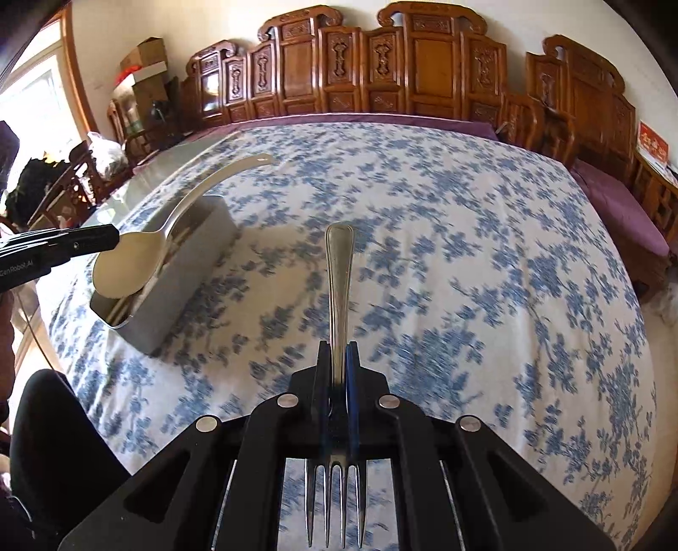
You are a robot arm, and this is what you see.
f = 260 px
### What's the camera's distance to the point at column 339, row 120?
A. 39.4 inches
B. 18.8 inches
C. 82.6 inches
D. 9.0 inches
A. 39.4 inches

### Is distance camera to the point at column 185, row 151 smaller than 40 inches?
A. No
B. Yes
B. Yes

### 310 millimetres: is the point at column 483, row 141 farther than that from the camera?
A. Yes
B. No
A. Yes

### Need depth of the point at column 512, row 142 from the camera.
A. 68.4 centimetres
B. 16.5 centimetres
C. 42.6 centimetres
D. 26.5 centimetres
A. 68.4 centimetres

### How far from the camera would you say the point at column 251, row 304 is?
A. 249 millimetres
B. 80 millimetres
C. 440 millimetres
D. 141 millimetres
A. 249 millimetres

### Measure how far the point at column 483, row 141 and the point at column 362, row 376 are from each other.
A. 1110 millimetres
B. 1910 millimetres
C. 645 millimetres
C. 645 millimetres

